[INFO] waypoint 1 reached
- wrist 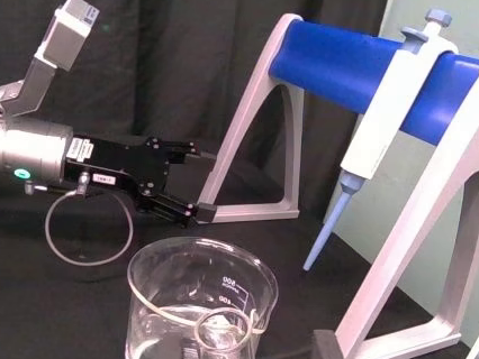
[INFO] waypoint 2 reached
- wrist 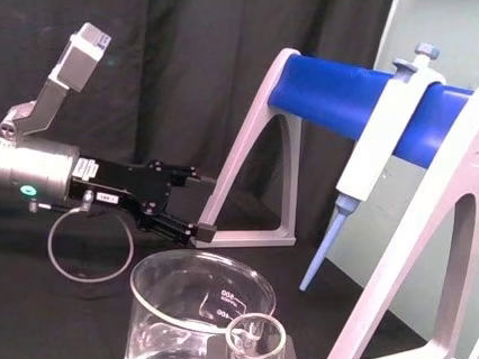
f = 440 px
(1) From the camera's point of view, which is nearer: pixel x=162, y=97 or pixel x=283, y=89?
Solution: pixel x=283, y=89
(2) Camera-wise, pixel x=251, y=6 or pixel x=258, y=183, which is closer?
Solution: pixel x=251, y=6
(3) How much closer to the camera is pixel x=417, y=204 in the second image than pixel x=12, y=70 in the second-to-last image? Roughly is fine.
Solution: 0.43 meters
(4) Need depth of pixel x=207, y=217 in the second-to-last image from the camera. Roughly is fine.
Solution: around 0.44 meters
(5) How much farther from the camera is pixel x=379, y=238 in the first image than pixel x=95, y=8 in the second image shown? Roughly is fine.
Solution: 0.19 meters
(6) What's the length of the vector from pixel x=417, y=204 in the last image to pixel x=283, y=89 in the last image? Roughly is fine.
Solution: around 0.26 meters
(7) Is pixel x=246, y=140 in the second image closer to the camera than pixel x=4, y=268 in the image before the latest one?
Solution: no
